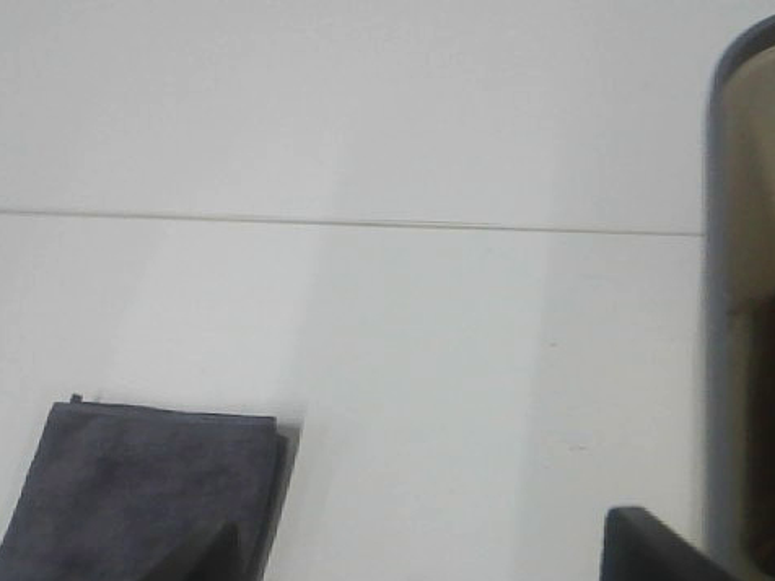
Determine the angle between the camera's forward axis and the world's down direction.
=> Roughly 34°
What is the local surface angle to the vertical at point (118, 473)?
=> Roughly 82°
